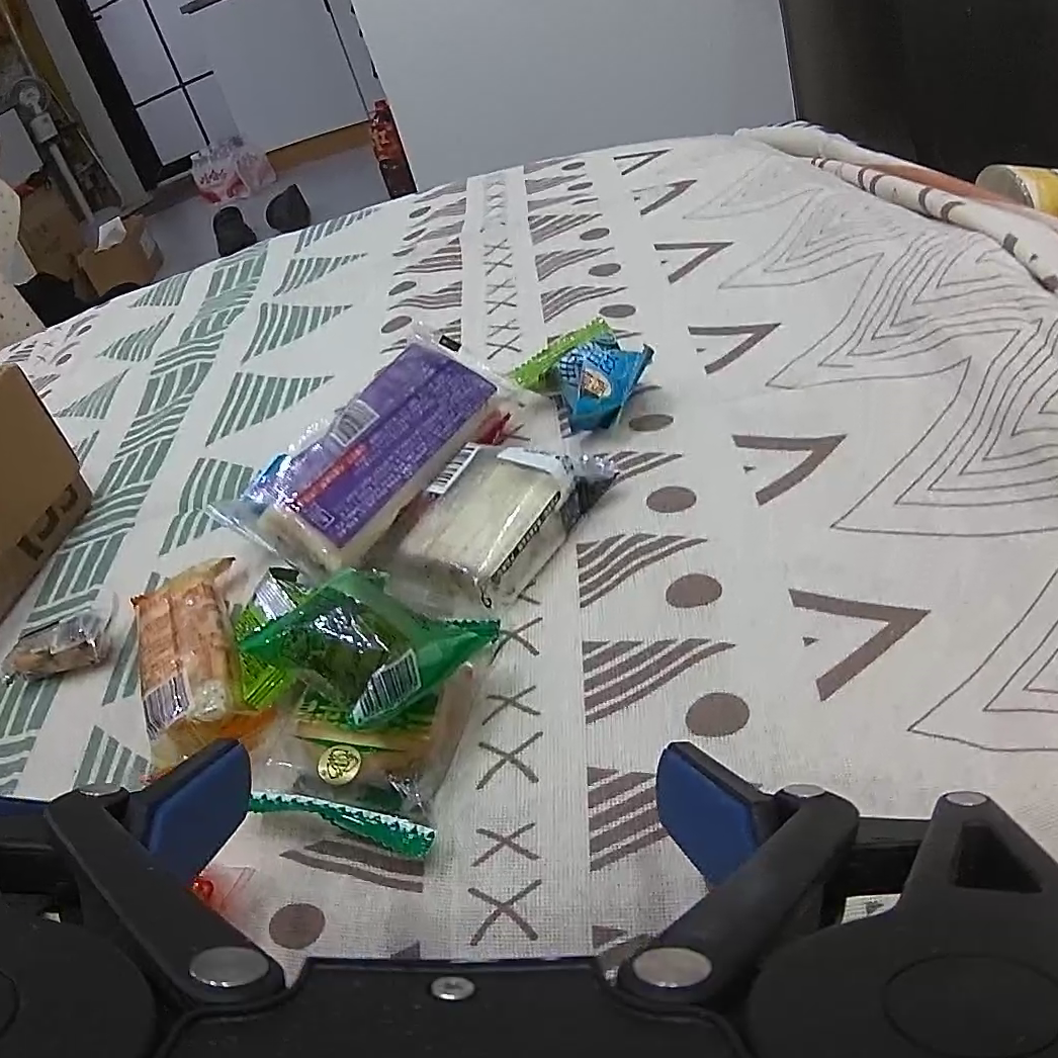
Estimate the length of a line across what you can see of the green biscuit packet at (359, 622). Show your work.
Real size ~ 4.2 cm
Edges: (329, 579), (416, 701)
Size in the image = sqrt((416 - 329)**2 + (701 - 579)**2) = 150 px
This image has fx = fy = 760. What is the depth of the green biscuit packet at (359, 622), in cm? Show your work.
Distance from the camera = focal length * real size / size in the image = 760 * 4.2 / 150 = 21.3 cm
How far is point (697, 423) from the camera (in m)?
0.293
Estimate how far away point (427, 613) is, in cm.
27.1
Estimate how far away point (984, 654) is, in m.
0.178
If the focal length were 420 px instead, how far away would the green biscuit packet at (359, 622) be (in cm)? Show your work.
Distance from the camera = focal length * real size / size in the image = 420 * 4.2 / 150 = 11.8 cm
